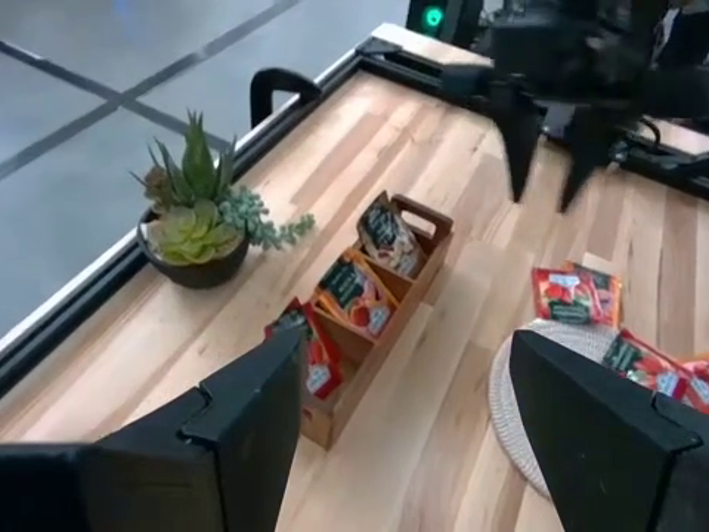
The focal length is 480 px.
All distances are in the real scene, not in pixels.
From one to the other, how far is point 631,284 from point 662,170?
232 mm

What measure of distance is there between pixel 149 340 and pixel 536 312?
0.379m

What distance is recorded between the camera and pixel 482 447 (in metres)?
0.399

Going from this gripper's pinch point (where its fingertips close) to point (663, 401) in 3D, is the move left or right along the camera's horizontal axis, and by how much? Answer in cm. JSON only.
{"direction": "right", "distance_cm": 3.2}

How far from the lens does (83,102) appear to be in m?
2.043

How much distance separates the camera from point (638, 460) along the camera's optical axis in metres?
0.063

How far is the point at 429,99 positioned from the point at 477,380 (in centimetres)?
47.5

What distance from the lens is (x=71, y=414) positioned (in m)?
0.386

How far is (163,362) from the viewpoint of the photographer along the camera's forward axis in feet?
1.380

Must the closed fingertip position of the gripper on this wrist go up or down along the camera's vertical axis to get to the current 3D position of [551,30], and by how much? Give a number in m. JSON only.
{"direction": "up", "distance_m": 0.156}

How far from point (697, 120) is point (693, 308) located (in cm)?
32.8

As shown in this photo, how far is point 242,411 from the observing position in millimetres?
67

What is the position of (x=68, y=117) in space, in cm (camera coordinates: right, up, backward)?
(-114.8, 59.7, -196.8)

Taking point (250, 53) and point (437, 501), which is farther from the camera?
point (250, 53)

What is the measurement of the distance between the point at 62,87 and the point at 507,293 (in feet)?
7.431

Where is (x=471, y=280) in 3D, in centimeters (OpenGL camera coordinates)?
(12.8, -1.5, -51.6)

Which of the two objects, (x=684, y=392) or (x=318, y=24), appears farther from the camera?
(x=318, y=24)

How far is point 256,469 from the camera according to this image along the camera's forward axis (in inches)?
2.87

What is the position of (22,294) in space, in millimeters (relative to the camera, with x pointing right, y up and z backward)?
(-964, -84, -1424)

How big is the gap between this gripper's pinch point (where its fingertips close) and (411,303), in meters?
0.346

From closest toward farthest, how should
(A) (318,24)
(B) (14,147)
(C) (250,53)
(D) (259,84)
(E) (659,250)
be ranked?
(E) (659,250) → (D) (259,84) → (B) (14,147) → (C) (250,53) → (A) (318,24)

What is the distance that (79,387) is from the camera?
15.72 inches

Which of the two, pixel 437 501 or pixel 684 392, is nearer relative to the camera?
pixel 437 501

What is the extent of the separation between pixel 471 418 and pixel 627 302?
24.5cm

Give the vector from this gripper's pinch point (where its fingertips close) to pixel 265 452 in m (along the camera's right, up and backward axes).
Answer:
(-0.029, -0.010, 0.032)

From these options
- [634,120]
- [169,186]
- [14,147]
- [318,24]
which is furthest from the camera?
[318,24]

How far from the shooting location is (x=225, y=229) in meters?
0.431
